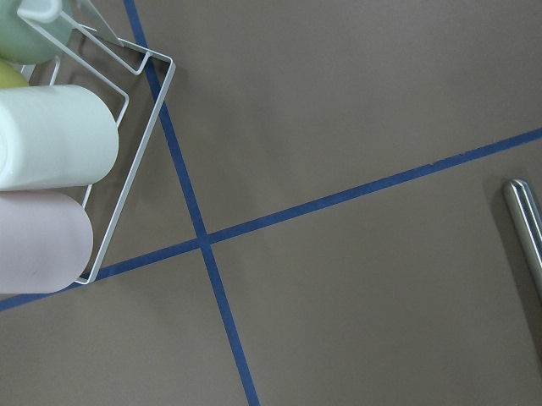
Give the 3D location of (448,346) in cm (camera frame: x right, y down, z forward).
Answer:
(17.0, 13.6, 37.9)

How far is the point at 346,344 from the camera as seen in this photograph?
0.377 meters

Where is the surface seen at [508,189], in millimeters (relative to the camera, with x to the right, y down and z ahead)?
(229, -16, 380)

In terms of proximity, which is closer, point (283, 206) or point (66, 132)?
point (66, 132)

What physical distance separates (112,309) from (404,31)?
1.292ft

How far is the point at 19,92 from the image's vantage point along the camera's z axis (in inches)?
9.61

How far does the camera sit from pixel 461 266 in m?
0.382

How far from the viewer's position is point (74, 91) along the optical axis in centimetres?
28.0

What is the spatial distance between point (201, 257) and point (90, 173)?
13.6 centimetres

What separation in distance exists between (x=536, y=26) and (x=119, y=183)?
445mm

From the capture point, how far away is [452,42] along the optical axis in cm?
39.3

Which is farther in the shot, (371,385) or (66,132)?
(371,385)

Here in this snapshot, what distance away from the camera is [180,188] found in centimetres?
38.1

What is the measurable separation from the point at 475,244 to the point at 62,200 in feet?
1.199

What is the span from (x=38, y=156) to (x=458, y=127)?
0.362 meters

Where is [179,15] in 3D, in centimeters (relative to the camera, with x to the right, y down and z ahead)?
(-9.1, -18.8, 38.9)

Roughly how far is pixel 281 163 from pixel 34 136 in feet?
0.696

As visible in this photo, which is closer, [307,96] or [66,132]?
[66,132]

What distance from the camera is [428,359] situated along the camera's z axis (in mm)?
378

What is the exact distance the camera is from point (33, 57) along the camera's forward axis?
0.300 meters

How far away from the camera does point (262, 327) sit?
0.376 metres
